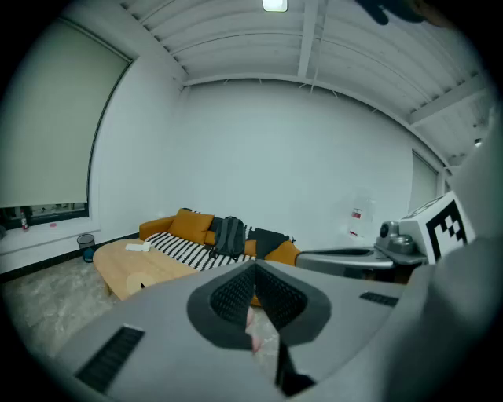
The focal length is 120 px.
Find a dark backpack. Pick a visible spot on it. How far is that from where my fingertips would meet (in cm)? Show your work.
Where the fingertips would meet: pixel (259, 256), depth ≈ 11.0 cm
Dark backpack: pixel (229, 236), depth ≈ 123.7 cm
Forward = object depth − fingertip depth = 123.7 − 11.0 = 112.7 cm
Right of the fingertips ≈ -24.3 cm
Down from the fingertips ≈ 32.4 cm
Total distance = √(forward² + right² + down²) = √(112.7² + (-24.3)² + 32.4²) = 119.8 cm
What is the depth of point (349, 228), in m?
1.19
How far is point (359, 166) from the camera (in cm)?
116.8
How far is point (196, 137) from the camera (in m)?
1.55
